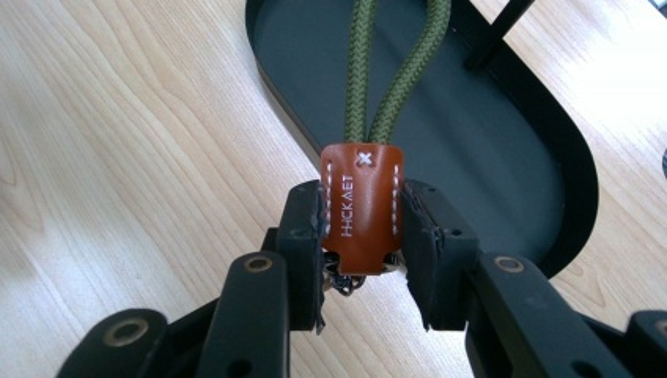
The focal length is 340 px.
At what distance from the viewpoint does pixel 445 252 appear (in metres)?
0.07

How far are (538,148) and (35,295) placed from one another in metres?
0.37

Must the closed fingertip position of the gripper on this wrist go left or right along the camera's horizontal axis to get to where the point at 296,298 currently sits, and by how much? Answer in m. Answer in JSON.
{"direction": "left", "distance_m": 0.017}

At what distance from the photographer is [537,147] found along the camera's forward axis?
0.26 meters

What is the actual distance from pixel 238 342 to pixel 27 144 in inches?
11.21

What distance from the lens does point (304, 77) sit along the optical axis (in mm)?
263

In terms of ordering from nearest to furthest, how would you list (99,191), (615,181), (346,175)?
(346,175) < (99,191) < (615,181)

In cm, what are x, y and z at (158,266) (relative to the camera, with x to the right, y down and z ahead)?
(-11.9, 5.3, 23.1)

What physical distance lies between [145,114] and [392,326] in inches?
9.17

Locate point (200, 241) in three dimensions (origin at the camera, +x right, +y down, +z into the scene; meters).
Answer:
(-0.091, 0.037, 0.236)

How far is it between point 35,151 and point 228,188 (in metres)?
0.14

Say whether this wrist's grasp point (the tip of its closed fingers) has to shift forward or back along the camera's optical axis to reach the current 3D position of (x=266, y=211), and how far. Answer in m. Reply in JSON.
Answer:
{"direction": "forward", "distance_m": 0.130}

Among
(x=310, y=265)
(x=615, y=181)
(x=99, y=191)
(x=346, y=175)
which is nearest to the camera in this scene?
(x=310, y=265)

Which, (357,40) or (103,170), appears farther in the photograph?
(103,170)

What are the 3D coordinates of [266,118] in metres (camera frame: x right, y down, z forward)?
(-0.049, -0.052, 0.255)

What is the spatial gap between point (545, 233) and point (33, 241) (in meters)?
0.36

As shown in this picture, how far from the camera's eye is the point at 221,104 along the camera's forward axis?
0.838 feet

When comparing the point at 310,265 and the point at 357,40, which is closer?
the point at 310,265

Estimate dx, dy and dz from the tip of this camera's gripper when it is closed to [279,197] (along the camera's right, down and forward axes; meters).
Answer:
(-0.047, 0.000, 0.132)

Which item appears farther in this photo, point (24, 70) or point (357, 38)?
point (24, 70)

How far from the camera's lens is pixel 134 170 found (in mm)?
243

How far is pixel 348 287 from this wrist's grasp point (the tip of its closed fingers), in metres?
0.03

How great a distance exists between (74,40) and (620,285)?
17.48 inches

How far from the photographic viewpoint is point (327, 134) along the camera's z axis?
10.04 inches

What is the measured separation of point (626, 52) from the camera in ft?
0.92

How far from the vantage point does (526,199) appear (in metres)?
0.25

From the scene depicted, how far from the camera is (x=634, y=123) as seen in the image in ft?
0.88
